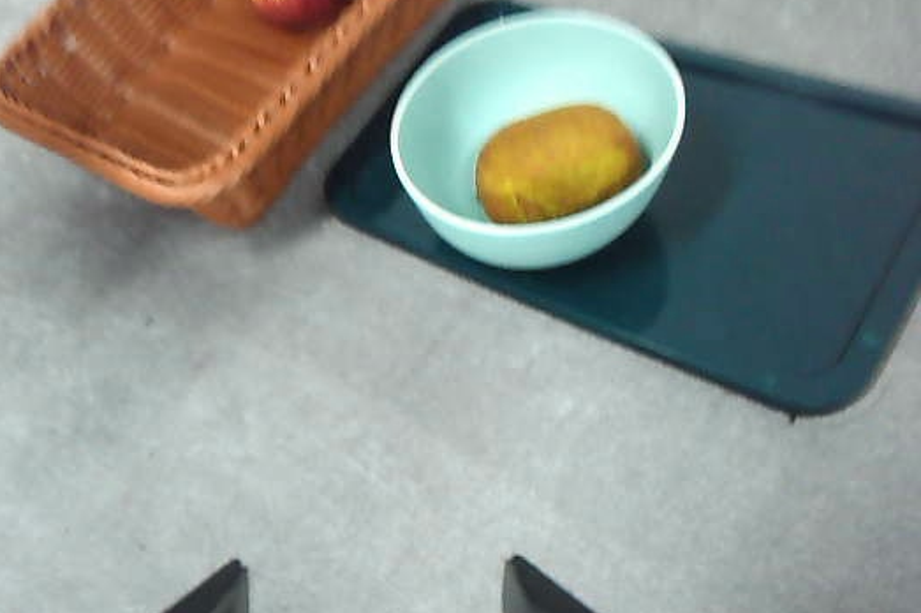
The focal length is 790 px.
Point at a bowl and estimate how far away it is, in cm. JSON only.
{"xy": [534, 240], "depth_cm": 31.9}
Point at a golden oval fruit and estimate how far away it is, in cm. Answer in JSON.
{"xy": [560, 162], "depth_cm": 33.5}
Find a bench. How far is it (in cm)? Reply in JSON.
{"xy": [323, 430], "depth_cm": 35.7}
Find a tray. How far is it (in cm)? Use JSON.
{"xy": [781, 273], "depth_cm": 33.5}
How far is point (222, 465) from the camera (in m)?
0.36
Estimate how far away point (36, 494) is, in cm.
37.9
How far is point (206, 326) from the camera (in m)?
0.40
